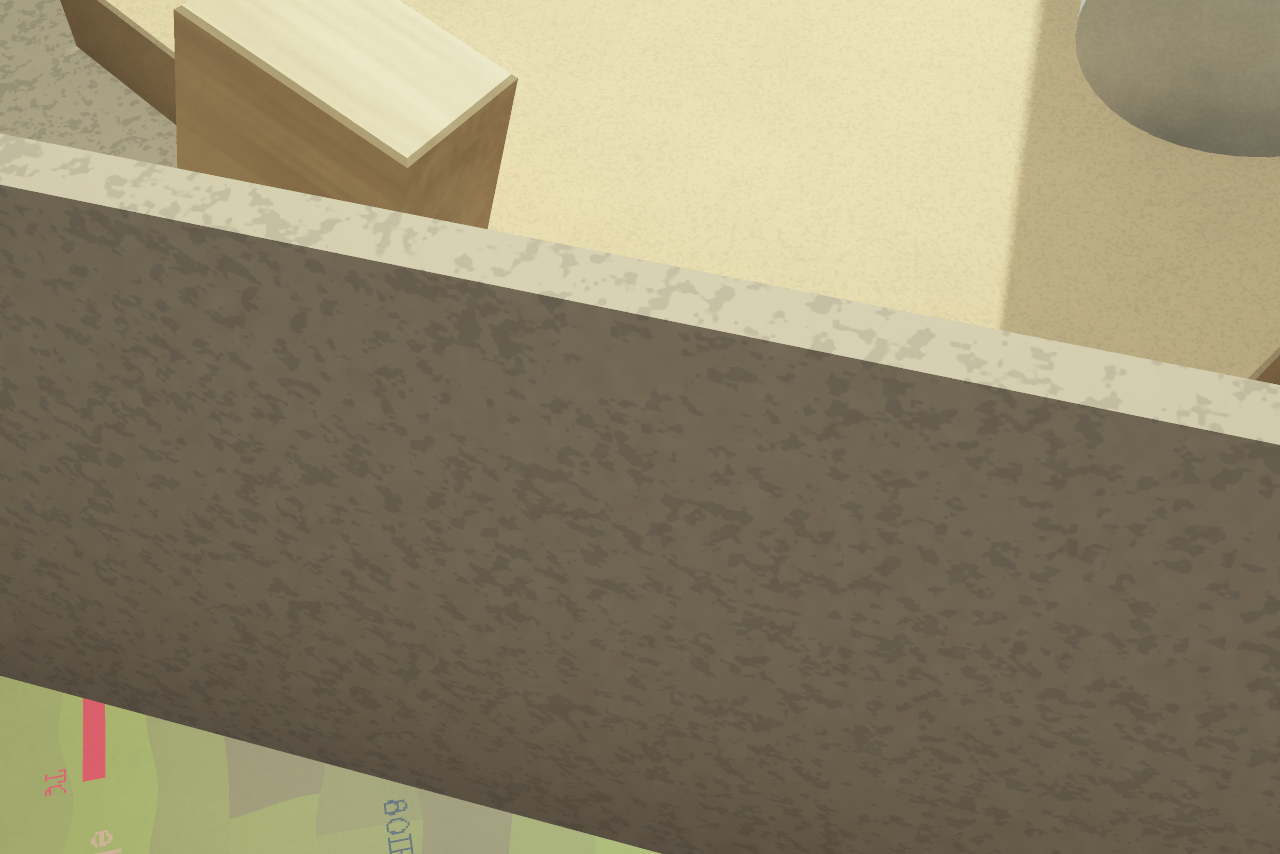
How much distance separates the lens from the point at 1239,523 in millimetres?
151

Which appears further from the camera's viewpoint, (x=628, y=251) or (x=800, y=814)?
(x=628, y=251)

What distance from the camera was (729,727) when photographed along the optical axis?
0.690ft

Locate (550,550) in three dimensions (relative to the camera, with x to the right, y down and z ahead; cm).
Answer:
(-1.0, 1.4, 19.0)

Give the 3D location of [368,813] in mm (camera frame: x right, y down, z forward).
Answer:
(-42, 59, 252)

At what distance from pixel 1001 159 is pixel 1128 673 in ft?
0.482

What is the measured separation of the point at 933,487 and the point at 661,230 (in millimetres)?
139

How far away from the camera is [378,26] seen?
0.825 ft

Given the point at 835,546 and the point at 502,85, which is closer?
the point at 835,546

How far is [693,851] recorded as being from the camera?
0.243m

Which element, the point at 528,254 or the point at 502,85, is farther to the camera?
the point at 502,85

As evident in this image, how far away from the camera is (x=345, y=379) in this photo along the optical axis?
0.575 ft

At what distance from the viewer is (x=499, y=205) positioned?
0.296 meters

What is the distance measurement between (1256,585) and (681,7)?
0.675ft

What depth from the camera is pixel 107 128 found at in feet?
1.141

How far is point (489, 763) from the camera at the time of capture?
240mm

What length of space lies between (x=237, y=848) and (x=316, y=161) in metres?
0.105
